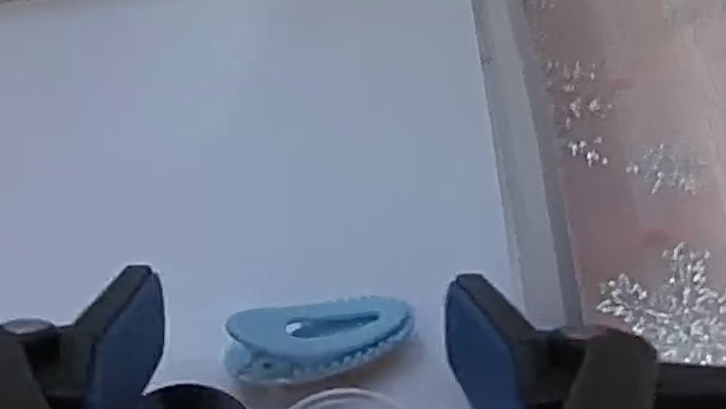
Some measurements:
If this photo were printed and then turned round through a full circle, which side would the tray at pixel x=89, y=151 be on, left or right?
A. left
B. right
A.
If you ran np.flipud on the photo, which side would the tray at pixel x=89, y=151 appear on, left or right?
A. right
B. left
B.
